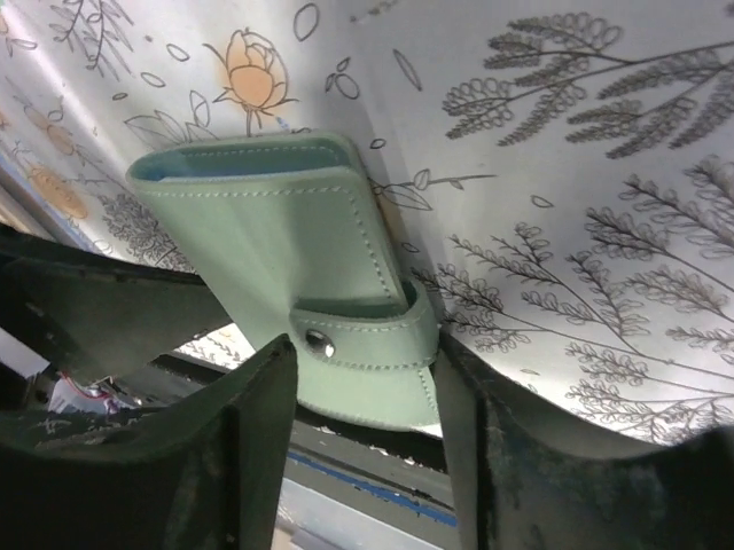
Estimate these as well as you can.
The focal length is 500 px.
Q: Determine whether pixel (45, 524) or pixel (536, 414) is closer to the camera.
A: Pixel (45, 524).
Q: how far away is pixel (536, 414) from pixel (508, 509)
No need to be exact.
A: 2 cm.
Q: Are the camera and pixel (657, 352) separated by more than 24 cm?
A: No.
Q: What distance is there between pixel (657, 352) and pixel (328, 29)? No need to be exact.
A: 10 cm.
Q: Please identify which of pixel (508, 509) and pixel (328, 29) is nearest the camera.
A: Pixel (508, 509).
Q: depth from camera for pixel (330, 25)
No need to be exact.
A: 9 cm.
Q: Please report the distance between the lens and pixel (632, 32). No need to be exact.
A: 7 cm.
